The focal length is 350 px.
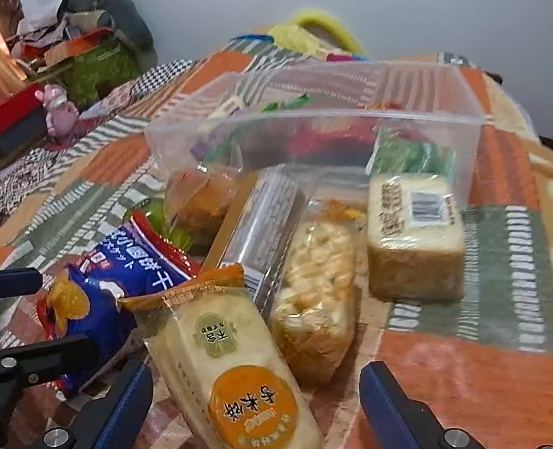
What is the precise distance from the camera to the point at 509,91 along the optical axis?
1.339 meters

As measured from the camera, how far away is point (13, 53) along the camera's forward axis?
1.399m

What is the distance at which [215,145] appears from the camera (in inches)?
10.66

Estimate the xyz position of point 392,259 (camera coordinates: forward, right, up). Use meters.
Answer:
(0.170, 0.058, -0.016)

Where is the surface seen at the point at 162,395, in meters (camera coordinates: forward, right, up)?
(0.153, -0.056, -0.083)

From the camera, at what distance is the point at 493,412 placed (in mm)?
116

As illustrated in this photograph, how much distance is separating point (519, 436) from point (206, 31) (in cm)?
190.0

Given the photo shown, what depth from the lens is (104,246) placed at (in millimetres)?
181

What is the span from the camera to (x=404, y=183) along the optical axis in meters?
0.209

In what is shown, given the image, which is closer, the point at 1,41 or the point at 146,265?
the point at 146,265

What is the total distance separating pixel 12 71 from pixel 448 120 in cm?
206.5

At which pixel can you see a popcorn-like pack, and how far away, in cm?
[316,290], 13.8 cm

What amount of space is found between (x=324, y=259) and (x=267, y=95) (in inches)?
11.01

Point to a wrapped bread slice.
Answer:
(413, 239)

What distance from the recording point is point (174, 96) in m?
0.724

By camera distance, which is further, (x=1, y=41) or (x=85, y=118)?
(x=1, y=41)

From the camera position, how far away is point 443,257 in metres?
0.161

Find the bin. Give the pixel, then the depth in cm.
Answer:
(464, 119), 18.8 cm

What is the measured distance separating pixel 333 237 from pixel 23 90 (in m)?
1.298

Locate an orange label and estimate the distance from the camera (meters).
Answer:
(242, 387), 0.106 meters
